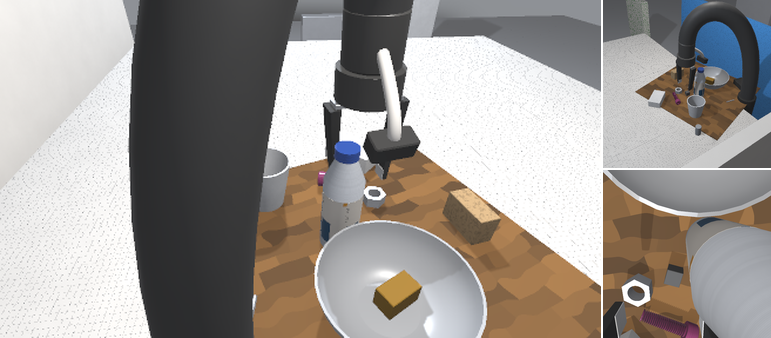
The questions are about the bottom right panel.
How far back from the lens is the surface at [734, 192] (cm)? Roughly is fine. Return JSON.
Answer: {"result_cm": 12}
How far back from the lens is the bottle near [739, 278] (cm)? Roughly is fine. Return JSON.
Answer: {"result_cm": 4}
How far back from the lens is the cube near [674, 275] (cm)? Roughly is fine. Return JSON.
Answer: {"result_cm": 16}
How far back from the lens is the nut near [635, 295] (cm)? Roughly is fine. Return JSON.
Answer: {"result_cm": 18}
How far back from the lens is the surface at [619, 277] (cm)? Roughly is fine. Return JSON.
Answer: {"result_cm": 18}
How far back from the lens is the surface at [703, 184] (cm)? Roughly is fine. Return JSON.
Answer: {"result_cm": 13}
